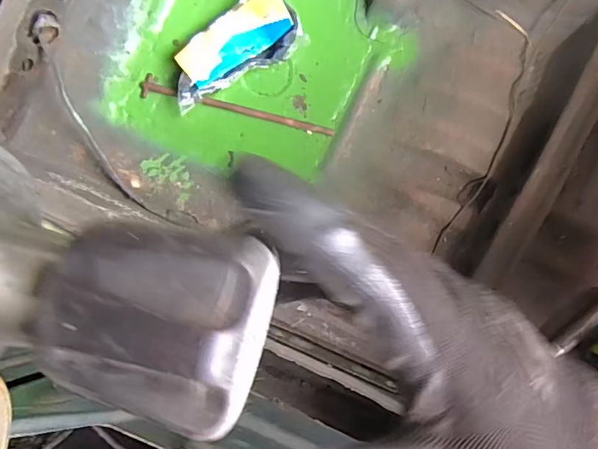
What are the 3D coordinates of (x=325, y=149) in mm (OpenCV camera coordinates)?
(45, -117, 758)

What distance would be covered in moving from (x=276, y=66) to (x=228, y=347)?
28.67 inches

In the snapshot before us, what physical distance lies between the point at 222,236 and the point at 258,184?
2.106 ft

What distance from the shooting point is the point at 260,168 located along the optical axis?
2.516 feet

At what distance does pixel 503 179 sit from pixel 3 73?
707 mm

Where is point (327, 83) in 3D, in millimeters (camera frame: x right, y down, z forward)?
(49, -223, 769)

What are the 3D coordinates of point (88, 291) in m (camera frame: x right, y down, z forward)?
(-0.048, 0.016, 0.113)

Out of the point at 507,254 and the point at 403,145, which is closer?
the point at 507,254

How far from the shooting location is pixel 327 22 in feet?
2.527

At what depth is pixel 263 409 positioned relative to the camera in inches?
15.09

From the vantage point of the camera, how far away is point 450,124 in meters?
0.688

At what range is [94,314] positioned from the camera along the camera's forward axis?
0.361ft

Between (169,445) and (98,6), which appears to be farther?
(98,6)

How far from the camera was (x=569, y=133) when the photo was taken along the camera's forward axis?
60.1 cm

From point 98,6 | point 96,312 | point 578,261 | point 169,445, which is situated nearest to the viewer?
point 96,312

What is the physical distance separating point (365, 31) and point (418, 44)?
3.42 inches

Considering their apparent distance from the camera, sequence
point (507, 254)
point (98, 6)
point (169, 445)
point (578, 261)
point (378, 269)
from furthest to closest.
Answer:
1. point (98, 6)
2. point (578, 261)
3. point (507, 254)
4. point (169, 445)
5. point (378, 269)

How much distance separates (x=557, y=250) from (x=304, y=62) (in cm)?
48.6

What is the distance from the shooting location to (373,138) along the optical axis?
73.5 centimetres

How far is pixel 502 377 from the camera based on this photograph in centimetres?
13.6

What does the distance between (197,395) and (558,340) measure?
687 millimetres

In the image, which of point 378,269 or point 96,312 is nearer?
point 96,312

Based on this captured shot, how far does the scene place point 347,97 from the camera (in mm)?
761
